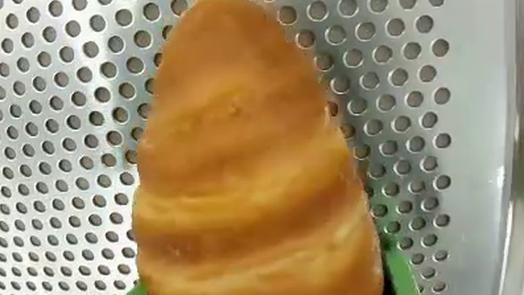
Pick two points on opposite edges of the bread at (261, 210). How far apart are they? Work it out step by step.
True span ~ 5.4 cm
Endpoints: (138, 248), (360, 181)
Apparent span = sqrt((360 - 138)**2 + (248 - 181)**2) = 232 px
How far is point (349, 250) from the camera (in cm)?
10.3
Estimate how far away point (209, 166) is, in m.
0.10
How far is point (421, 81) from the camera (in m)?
0.13
